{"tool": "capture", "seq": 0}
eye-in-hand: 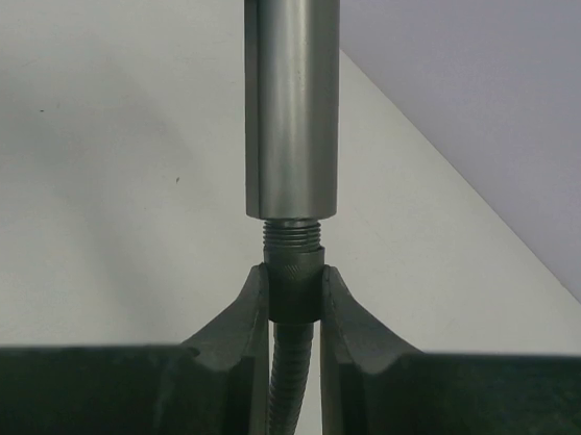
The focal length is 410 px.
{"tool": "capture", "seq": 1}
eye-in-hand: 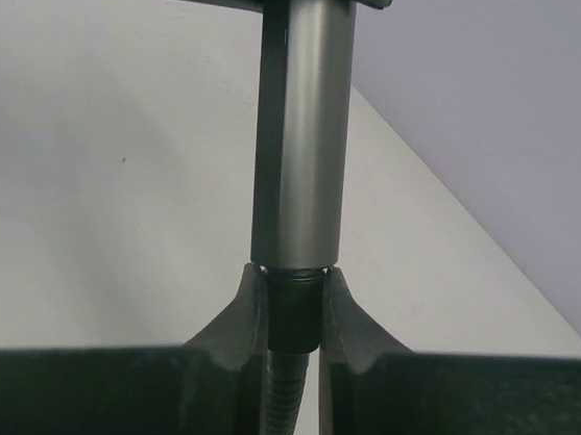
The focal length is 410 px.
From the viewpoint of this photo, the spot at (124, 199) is 352 mm away.
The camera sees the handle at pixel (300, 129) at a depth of 122 mm.
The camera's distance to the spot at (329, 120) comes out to 125 mm.
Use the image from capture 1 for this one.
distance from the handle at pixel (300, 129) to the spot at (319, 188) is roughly 19 mm
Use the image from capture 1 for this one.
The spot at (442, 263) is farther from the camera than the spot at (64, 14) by 89 mm.
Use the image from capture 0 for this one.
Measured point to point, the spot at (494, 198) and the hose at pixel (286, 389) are 632 mm apart.
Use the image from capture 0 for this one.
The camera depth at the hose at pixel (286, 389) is 136 mm.
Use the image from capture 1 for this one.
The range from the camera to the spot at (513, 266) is 627 mm.
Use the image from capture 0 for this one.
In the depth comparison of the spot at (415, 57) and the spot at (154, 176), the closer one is the spot at (154, 176).
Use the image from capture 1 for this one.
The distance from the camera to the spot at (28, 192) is 315 mm.
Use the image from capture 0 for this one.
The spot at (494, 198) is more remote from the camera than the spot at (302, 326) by 526 mm.
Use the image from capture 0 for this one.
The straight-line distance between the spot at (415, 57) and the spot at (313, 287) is 639 mm.
